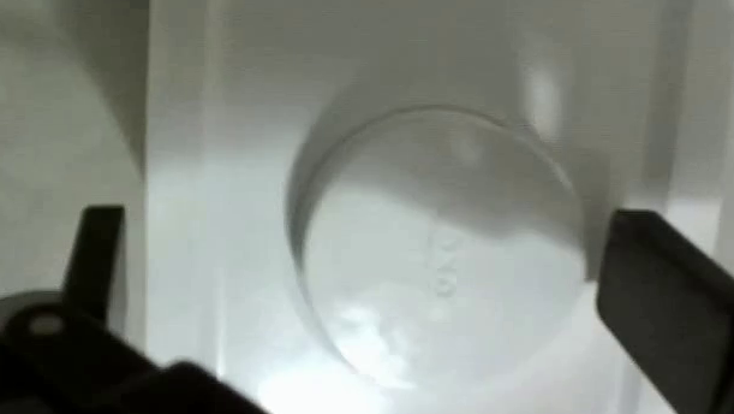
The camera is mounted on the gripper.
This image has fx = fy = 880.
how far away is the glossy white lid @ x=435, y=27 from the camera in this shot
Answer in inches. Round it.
The camera is 6 inches from the glossy white lid @ x=435, y=27.

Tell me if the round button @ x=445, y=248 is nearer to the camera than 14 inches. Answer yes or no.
yes

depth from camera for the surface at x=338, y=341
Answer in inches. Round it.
I'd say 7 inches.

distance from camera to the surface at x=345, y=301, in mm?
About 168 millimeters.

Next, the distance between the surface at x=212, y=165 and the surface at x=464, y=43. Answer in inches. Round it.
Looks like 2 inches.

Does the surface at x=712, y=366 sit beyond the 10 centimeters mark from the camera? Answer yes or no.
yes

